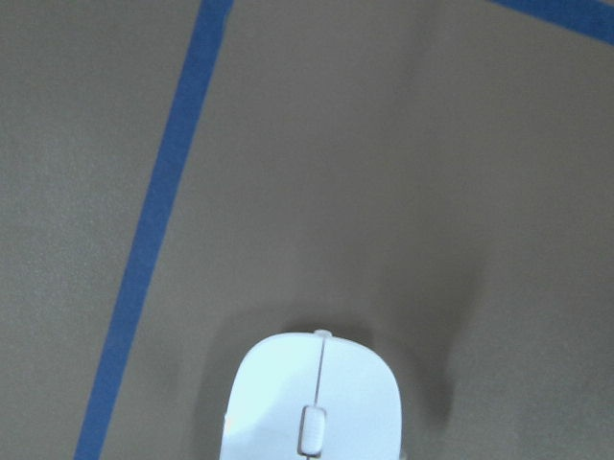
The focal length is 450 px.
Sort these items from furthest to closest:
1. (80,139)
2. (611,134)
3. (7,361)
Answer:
(7,361) → (80,139) → (611,134)

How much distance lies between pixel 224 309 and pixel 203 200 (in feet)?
0.14

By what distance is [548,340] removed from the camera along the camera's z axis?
157mm

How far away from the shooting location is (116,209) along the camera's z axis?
0.17 m

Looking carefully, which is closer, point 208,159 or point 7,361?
point 208,159

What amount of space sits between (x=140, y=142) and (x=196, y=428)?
114 millimetres

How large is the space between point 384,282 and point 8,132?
14.9cm

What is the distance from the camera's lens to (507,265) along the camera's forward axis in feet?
0.50

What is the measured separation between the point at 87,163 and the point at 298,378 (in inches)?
4.27

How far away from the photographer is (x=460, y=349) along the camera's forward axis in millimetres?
161

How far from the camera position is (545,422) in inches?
6.43

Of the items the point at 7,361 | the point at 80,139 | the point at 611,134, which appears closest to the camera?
the point at 611,134

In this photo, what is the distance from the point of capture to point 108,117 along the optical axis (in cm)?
15.9

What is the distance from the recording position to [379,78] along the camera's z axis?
14.6 cm

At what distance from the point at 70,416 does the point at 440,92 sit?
0.625 feet

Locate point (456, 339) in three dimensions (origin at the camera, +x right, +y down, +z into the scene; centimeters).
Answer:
(5.4, 3.9, 16.0)

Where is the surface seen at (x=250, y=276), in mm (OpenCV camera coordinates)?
(-21, 16, 164)

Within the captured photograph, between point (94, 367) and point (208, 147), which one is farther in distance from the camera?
point (94, 367)

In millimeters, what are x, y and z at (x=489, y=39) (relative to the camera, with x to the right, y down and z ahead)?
(58, -61, 140)

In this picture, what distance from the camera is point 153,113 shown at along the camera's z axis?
0.516ft

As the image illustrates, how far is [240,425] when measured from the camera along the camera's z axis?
0.15 metres

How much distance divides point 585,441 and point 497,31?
0.488ft

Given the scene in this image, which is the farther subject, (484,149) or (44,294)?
(44,294)
